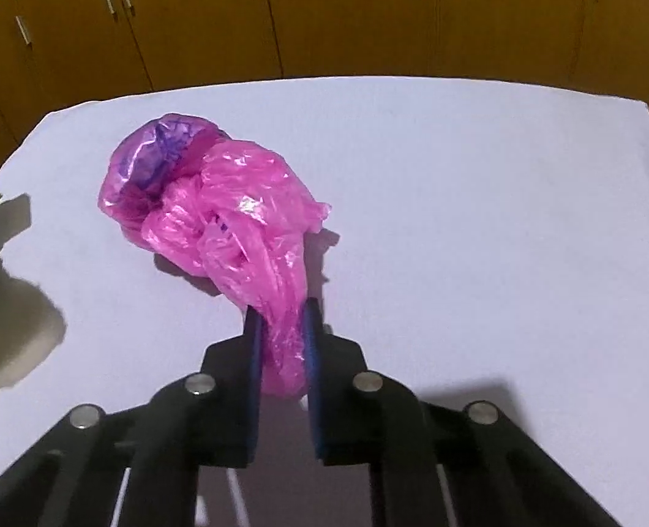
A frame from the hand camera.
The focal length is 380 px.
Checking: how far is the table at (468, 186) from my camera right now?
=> I'd estimate 186 mm.
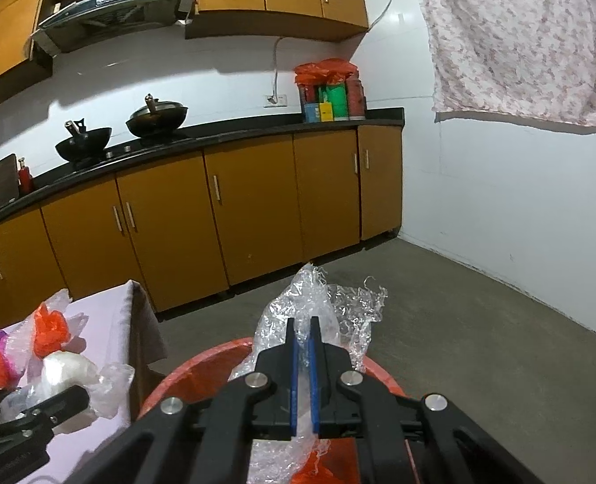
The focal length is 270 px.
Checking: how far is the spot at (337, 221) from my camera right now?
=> I'd estimate 1464 mm.
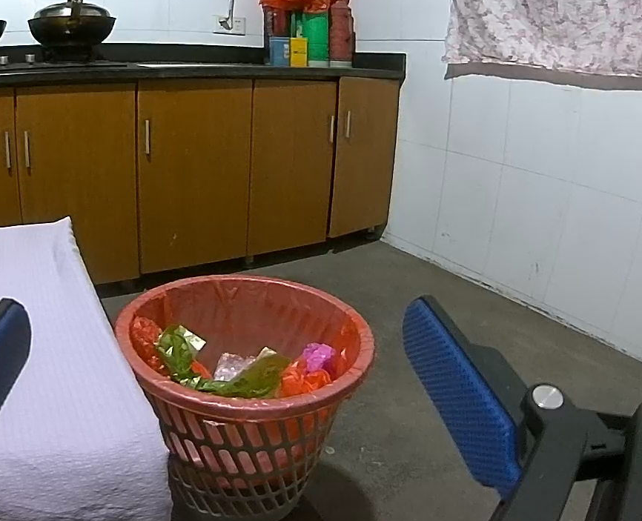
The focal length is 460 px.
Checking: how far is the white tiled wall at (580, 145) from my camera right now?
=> I'd estimate 1334 mm.
